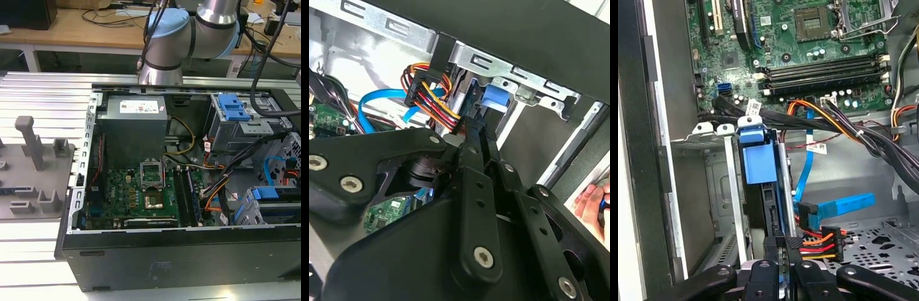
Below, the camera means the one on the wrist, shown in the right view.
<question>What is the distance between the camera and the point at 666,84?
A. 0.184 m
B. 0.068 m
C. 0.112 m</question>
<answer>A</answer>
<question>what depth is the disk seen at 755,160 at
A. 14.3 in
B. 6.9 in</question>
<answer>B</answer>
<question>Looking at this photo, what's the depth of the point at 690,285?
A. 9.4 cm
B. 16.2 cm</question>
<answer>A</answer>
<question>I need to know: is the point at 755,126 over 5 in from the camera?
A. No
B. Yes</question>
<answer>B</answer>
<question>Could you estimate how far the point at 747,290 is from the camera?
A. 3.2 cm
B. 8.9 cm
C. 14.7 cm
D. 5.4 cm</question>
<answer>B</answer>
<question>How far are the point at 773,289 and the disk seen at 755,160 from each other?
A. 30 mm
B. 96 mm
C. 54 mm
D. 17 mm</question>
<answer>B</answer>
